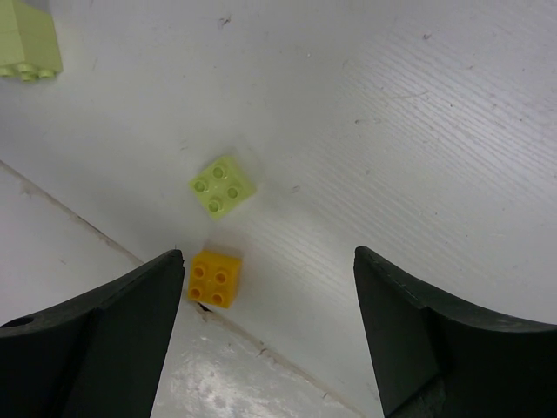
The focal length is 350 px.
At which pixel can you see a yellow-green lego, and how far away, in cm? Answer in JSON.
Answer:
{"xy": [224, 186], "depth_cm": 22.5}

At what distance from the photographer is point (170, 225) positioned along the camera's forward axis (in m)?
0.26

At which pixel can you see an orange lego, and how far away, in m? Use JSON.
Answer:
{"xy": [215, 278], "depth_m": 0.234}

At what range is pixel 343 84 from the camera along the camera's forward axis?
0.22m

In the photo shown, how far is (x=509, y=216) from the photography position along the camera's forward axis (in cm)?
21.6

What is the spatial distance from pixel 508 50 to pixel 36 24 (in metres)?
0.30

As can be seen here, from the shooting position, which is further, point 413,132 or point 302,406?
point 302,406

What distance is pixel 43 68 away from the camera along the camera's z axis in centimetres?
23.5

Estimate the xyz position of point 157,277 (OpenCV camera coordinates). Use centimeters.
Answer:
(-4.2, 2.3, 11.9)

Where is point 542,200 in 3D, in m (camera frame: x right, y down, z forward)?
(0.163, -0.007, 0.211)

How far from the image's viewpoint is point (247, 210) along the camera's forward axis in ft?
0.80

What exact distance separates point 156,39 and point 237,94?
0.07 metres

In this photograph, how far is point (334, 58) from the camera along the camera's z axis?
0.712 feet

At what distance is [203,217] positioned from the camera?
0.25 metres

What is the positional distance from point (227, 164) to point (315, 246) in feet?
0.27

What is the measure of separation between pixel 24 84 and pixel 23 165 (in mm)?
62

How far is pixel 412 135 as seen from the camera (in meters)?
0.22

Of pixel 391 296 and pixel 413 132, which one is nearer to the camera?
pixel 391 296
